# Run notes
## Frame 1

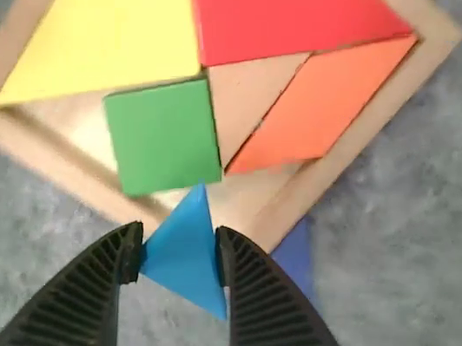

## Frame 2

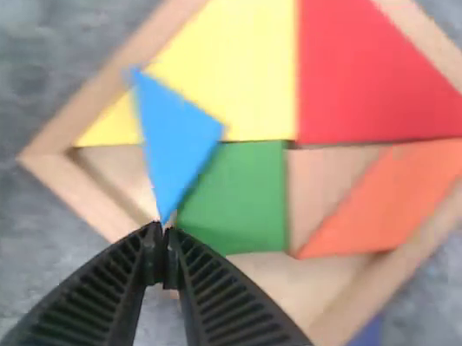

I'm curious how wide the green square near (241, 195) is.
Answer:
0.03 meters
